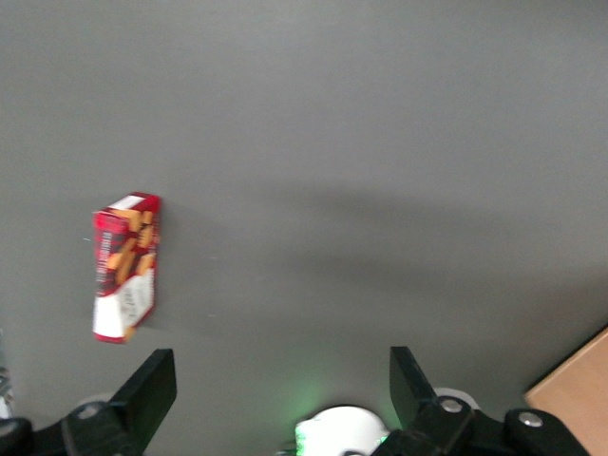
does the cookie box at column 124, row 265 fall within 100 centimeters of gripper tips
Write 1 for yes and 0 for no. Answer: 1
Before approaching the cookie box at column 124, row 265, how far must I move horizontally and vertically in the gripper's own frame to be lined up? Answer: left by 24.5 centimeters and down by 5.3 centimeters
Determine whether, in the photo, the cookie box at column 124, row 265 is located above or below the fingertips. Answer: above
